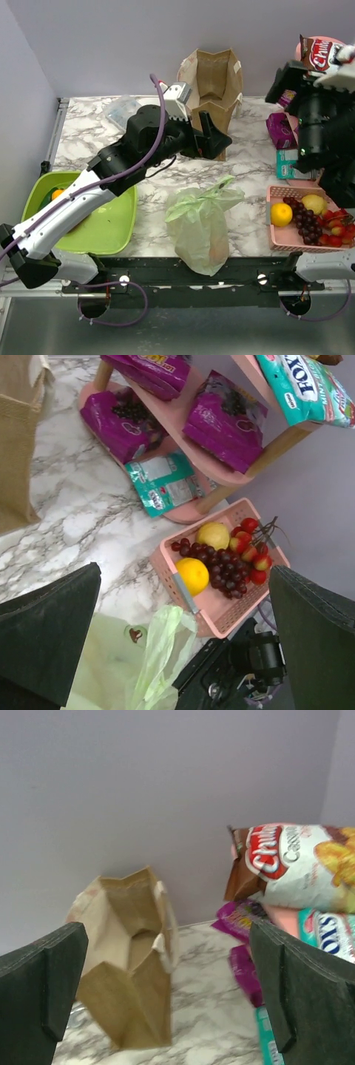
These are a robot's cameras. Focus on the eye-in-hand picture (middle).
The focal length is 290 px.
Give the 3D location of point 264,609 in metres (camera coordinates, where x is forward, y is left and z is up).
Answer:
(0.703, -0.216, -0.190)

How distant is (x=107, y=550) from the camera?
0.56m

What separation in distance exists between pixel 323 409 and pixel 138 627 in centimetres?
35.2

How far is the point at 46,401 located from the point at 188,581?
1.181 ft

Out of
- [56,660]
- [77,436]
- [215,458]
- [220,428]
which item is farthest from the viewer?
[77,436]

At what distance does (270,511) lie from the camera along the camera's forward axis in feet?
2.42

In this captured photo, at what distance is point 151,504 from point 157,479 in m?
0.06

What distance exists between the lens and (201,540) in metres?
0.63

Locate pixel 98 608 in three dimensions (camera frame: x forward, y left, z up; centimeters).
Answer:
(50.9, 13.7, -13.1)

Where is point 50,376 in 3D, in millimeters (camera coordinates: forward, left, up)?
(343, 146, 180)

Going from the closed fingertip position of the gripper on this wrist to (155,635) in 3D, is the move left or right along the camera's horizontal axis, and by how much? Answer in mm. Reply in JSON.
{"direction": "left", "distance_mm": 24}

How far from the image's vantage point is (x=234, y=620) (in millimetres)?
558

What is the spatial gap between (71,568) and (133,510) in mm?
182

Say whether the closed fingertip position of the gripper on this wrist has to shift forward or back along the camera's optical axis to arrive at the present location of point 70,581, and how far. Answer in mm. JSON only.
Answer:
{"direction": "back", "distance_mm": 32}

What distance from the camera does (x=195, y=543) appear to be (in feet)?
2.00

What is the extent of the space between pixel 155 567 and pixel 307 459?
0.40 m

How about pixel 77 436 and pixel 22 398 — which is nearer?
pixel 22 398

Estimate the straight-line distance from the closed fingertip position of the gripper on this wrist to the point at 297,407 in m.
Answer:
0.30

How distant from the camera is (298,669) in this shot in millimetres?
104

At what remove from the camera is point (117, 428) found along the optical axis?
0.58 m

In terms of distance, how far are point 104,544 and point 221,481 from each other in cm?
25.0

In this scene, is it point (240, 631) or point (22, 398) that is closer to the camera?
point (22, 398)

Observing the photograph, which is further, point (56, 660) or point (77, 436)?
point (77, 436)

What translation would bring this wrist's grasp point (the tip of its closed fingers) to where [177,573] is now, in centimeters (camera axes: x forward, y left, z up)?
(36.7, 0.4, -5.2)

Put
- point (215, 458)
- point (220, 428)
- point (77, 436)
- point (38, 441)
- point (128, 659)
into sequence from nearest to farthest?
1. point (128, 659)
2. point (220, 428)
3. point (215, 458)
4. point (38, 441)
5. point (77, 436)

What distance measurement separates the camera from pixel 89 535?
555 mm

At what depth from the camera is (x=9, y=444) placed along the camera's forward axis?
0.35 m
